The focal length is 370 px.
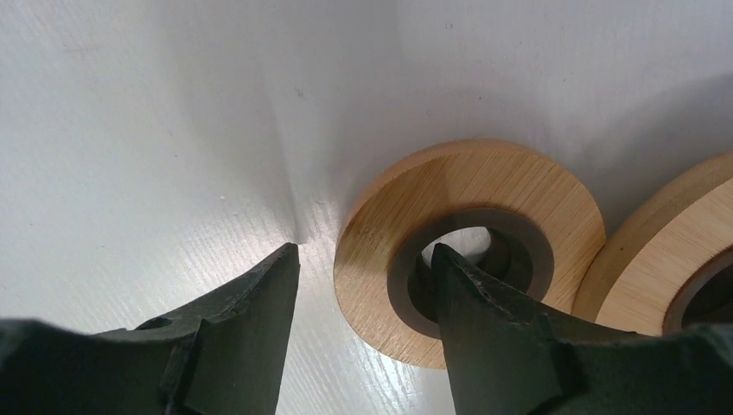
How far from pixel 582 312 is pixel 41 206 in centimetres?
21.3

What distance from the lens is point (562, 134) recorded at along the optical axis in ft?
0.456

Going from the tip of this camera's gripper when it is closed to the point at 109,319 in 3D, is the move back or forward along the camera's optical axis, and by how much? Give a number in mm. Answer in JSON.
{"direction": "forward", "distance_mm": 22}

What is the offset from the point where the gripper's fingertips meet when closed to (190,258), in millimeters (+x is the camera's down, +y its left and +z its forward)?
(5, 75, 8)

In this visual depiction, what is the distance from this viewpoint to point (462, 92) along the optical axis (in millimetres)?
131

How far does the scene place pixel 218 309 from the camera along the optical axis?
82 mm

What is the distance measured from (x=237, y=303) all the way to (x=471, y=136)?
0.099 metres

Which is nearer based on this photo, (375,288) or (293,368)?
(375,288)

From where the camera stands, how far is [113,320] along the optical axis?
172mm

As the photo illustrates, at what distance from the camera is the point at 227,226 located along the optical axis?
151mm

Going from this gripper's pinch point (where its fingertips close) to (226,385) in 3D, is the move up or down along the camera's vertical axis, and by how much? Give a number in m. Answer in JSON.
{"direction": "down", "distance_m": 0.019}

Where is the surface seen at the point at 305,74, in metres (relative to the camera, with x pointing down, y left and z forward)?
(-0.045, 0.022, 0.126)

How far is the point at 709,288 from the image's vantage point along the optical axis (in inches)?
6.29

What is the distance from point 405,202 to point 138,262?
0.388ft

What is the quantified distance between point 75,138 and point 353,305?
118 mm

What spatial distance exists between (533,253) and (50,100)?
17.7 cm

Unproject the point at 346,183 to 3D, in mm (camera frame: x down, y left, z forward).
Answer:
(-9, 9, 145)

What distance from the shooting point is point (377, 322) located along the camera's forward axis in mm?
146

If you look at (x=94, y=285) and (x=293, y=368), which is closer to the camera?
(x=94, y=285)

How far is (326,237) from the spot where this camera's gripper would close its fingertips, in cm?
1.8

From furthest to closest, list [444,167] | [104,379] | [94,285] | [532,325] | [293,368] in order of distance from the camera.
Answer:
[293,368]
[94,285]
[444,167]
[532,325]
[104,379]

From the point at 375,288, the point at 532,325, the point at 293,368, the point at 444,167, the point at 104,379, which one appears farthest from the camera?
the point at 293,368

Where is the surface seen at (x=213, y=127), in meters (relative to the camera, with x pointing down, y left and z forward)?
(-0.029, 0.056, 0.133)

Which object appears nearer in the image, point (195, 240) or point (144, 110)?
point (144, 110)

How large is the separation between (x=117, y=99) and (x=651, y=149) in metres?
0.197

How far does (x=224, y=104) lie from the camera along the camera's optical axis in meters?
0.129

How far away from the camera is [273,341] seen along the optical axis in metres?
0.111
